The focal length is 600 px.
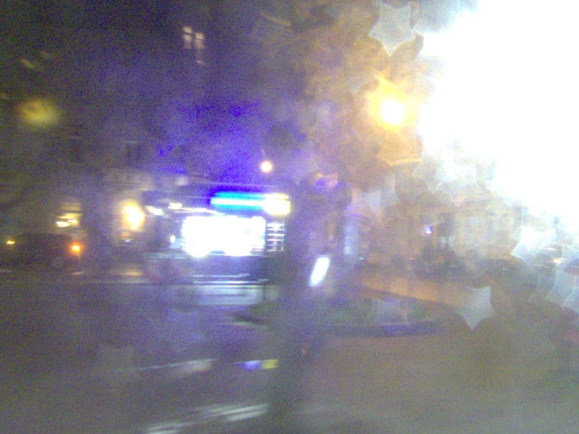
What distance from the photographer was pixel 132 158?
36.3m

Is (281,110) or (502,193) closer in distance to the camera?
(281,110)

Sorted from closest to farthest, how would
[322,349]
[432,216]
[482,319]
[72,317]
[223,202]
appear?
[322,349]
[72,317]
[482,319]
[223,202]
[432,216]

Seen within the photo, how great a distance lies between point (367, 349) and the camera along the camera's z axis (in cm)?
791

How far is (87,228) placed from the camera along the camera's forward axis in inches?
1390

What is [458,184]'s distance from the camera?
3918cm

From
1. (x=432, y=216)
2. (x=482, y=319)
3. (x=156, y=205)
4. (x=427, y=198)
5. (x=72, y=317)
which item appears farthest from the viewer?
(x=427, y=198)

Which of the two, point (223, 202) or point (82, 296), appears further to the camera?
point (223, 202)

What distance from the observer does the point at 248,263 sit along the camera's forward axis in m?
19.4

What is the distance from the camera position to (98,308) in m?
11.6

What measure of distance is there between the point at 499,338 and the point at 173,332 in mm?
4993

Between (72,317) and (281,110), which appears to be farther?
(72,317)

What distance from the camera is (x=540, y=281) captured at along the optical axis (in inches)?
1055

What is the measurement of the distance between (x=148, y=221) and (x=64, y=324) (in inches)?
1083

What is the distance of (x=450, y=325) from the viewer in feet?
33.6

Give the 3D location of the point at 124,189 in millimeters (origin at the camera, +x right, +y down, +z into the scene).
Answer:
(-9652, -1526, 35839)

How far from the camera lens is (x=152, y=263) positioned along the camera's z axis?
17.9m

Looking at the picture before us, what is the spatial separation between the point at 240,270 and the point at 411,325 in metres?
10.3

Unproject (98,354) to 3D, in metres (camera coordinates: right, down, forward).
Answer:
(-2.28, 1.58, 7.18)

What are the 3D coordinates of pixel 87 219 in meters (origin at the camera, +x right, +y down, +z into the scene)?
(-11.69, 0.20, 35.33)

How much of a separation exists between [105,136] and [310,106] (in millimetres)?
33498

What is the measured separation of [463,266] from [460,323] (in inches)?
907

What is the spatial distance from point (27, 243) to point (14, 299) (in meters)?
15.8
